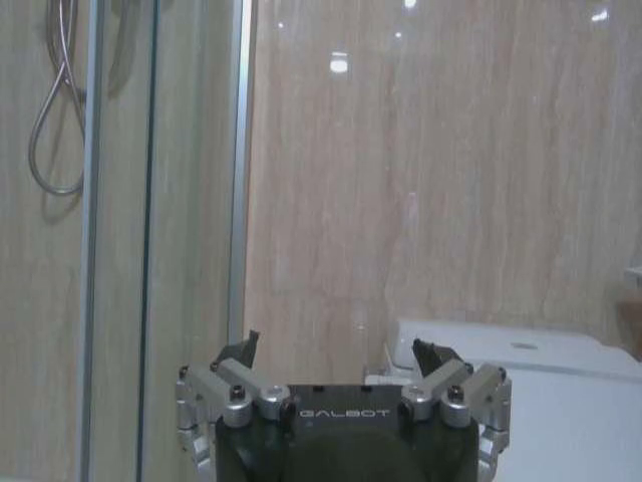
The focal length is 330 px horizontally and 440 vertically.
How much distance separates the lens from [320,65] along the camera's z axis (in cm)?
83.4

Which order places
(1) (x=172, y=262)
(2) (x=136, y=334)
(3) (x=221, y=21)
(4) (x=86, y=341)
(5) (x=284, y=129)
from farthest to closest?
1. (5) (x=284, y=129)
2. (3) (x=221, y=21)
3. (1) (x=172, y=262)
4. (2) (x=136, y=334)
5. (4) (x=86, y=341)

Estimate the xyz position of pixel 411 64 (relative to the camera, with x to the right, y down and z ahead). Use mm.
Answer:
(229, -348, 823)

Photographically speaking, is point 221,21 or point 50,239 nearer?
point 221,21

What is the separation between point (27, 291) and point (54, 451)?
0.337m

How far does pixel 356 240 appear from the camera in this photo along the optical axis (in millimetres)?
826

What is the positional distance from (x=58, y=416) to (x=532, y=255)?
1.292 m

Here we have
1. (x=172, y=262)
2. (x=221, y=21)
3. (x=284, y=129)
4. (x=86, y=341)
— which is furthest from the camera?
(x=284, y=129)

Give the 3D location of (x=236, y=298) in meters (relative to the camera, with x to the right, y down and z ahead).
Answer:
(-0.209, 0.094, 0.797)

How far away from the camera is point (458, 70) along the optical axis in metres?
0.817

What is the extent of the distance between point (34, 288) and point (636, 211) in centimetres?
155.7

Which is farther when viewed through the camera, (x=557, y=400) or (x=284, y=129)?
(x=284, y=129)

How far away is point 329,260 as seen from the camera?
2.712 feet

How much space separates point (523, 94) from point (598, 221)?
0.296 m

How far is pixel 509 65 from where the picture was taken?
80.9cm

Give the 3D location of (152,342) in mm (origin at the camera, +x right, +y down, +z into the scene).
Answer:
(-243, 103, 469)

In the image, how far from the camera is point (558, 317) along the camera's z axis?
2.610 feet

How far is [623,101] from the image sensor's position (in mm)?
784

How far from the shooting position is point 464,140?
2.678 feet

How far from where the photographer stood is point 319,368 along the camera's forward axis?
80.9 centimetres

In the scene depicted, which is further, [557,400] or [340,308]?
[340,308]

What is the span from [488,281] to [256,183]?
2.022 feet

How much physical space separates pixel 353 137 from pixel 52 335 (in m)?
0.906
